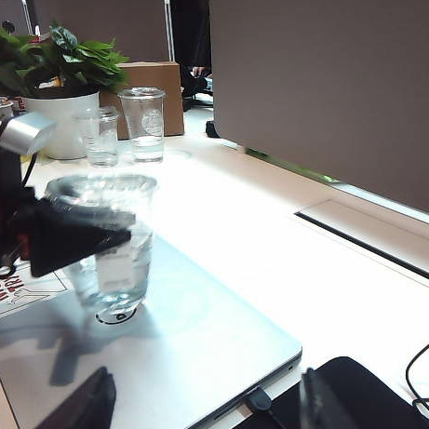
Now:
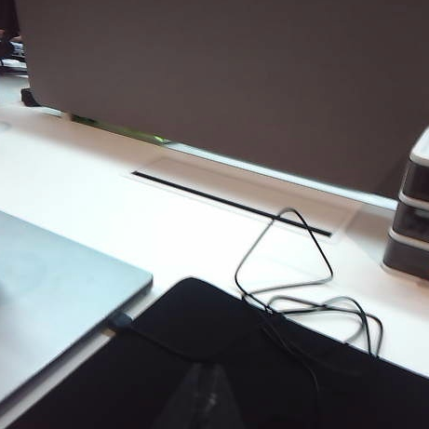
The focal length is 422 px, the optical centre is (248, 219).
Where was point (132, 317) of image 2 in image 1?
[272, 398]
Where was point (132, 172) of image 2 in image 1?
[295, 213]
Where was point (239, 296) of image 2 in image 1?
[409, 399]
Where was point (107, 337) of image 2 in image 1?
[242, 416]
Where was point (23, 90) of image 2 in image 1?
[208, 122]
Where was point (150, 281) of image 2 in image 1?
[298, 353]
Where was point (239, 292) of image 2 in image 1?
[409, 394]
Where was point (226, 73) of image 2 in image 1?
[419, 112]
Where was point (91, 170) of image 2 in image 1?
[256, 207]
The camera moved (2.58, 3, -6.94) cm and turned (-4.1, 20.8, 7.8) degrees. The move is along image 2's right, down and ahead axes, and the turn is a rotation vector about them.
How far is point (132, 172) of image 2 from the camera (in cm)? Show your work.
In image 1: (295, 213)
Lens distortion: small
With the camera's turn undone = (295, 213) rotated by (4.1, -20.8, -7.8) degrees = (136, 186)
Parallax in y = 186 - 172 = 14 px
Pixels from centre = 186 - 219 = -33 px
Depth = (focal length * move down - pixels from centre * move ahead) / parallax = (422 * 3 - (-33) * (-6.94)) / 14 = (1266 - 229.02) / 14 = 1036.98 / 14 = 74.1 cm
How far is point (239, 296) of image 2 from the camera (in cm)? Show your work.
In image 1: (409, 399)
Lens distortion: small
With the camera's turn undone = (409, 399) rotated by (4.1, -20.8, -7.8) degrees = (265, 341)
Parallax in y = 341 - 296 = 45 px
Pixels from centre = 341 - 219 = 122 px
Depth = (focal length * move down - pixels from centre * move ahead) / parallax = (422 * 3 - 122 * (-6.94)) / 45 = (1266 - (-846.68)) / 45 = 2112.68 / 45 = 46.9 cm
